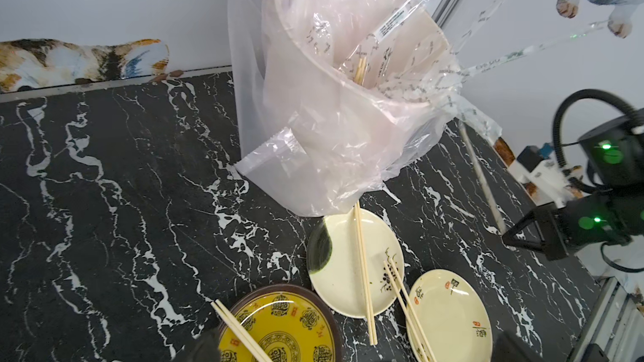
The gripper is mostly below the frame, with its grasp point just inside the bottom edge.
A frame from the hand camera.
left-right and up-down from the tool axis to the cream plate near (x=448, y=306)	right: 5 in, then down: 10 in
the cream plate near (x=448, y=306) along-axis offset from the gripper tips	10 in
